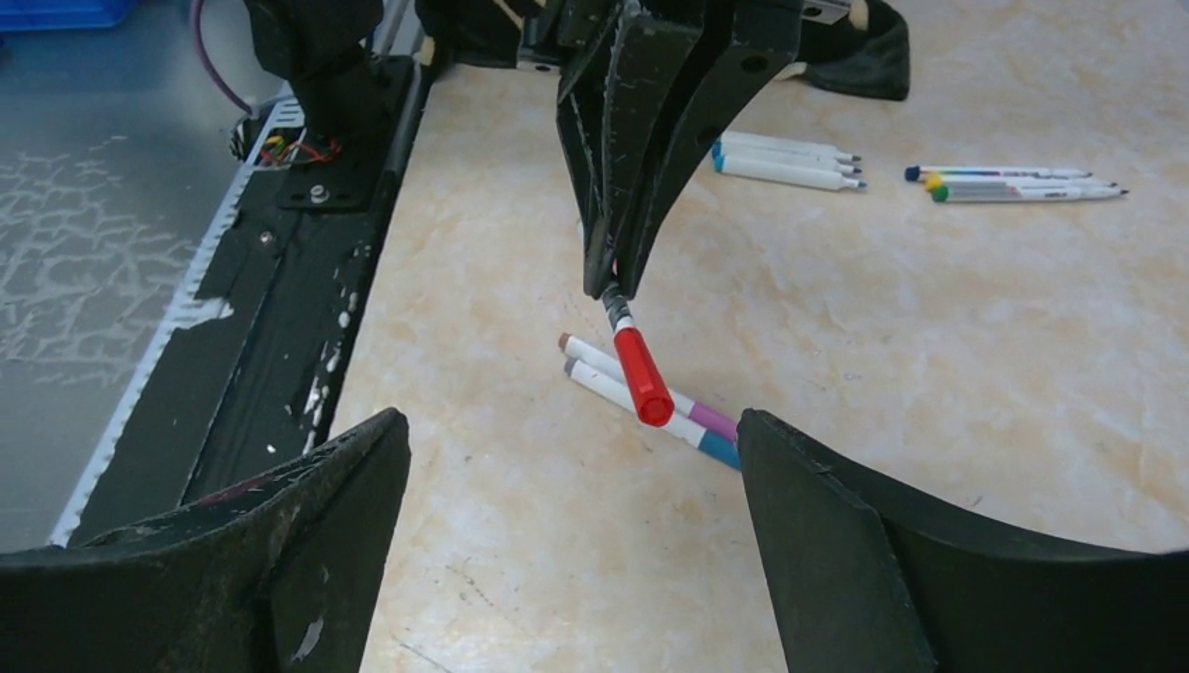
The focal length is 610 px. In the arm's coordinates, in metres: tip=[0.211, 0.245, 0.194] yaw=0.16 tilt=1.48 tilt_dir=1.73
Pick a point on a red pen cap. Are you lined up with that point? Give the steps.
Red pen cap: at (645, 384)
Where the gripper would land, going straight down: (590, 596)
Gap right in the image ≈ 0.019 m
Gap up in the image ≈ 0.030 m
Image right, in the arm's axes = (cos(yaw), sin(yaw)) = (cos(0.16), sin(0.16)) = (0.987, 0.159)
Image up, in the arm's axes = (-sin(yaw), cos(yaw)) = (-0.159, 0.987)
Move = gap right × image right + gap up × image up = 0.019 × (0.987, 0.159) + 0.030 × (-0.159, 0.987) = (0.014, 0.033) m
New position = tip + move = (0.211, 0.245) + (0.014, 0.033) = (0.225, 0.278) m
Length of the move = √(0.014² + 0.033²) = 0.036 m
Lined up (within 0.02 m)? 0.036 ≥ 0.02, so no
